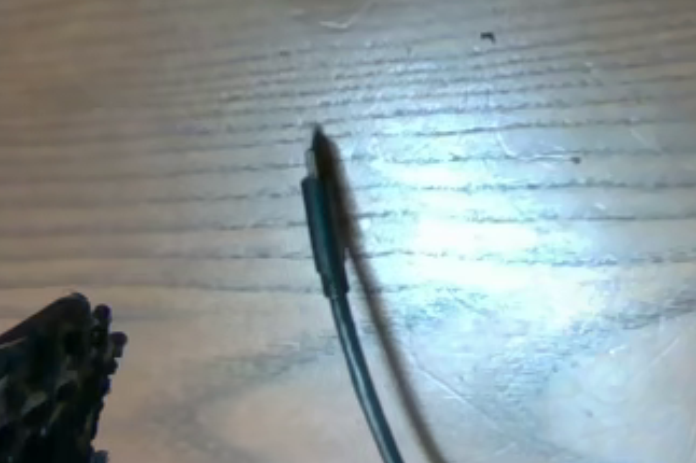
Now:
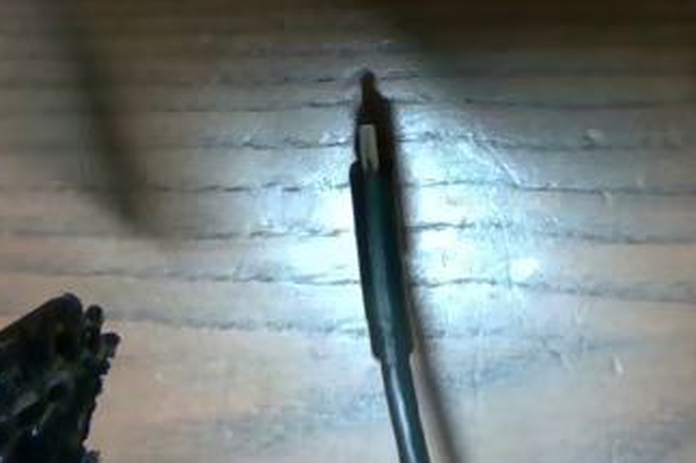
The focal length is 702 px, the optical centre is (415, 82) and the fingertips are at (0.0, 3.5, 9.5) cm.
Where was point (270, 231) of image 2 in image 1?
[264, 223]
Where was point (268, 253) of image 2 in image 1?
[265, 238]
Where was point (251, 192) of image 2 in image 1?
[249, 199]
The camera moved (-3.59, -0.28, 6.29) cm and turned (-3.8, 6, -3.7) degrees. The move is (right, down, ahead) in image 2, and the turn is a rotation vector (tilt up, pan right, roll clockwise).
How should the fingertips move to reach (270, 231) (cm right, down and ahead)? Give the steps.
Same point in image 1: (264, 223)
Lens distortion: small
With the camera's turn undone = (264, 223) rotated by (3.8, -6, 3.7) degrees = (180, 166)
Disparity in x = 180 - 270 = -90 px
Pixels from centre = 180 - 415 = -235 px
Depth = (focal length × move right - pixels from centre × move ahead) / disparity = (702 × (-3.59) - (-235) × 6.29) / (-90) = (-2520.18 - (-1478.15)) / (-90) = -1042.03 / (-90) = 11.6 cm
Right of the camera = (x - centre x) × depth / focal length = (270 - 415) × 11.6 / 702 = -2.4 cm
Down from the camera = (y - centre y) × depth / focal length = (231 - 82) × 11.6 / 702 = 2.5 cm
From the fingertips = (right, down, depth) - fingertips = (-2.4, 2.5, 11.6) - (0.0, 3.5, 9.5) = (-2.4, -1.0, 2.1) cm
Between the fingers? no
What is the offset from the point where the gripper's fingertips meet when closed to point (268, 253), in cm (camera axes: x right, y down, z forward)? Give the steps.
Same point in image 1: (265, 238)
Lens distortion: small
With the camera's turn undone = (265, 238) rotated by (3.8, -6, 3.7) degrees = (180, 181)
Disparity in x = 180 - 268 = -88 px
Pixels from centre = 180 - 415 = -235 px
Depth = (focal length × move right - pixels from centre × move ahead) / disparity = (702 × (-3.59) - (-235) × 6.29) / (-88) = (-2520.18 - (-1478.15)) / (-88) = -1042.03 / (-88) = 11.8 cm
Right of the camera = (x - centre x) × depth / focal length = (268 - 415) × 11.8 / 702 = -2.5 cm
Down from the camera = (y - centre y) × depth / focal length = (253 - 82) × 11.8 / 702 = 2.9 cm
From the fingertips = (right, down, depth) - fingertips = (-2.5, 2.9, 11.8) - (0.0, 3.5, 9.5) = (-2.5, -0.6, 2.3) cm
Between the fingers? no
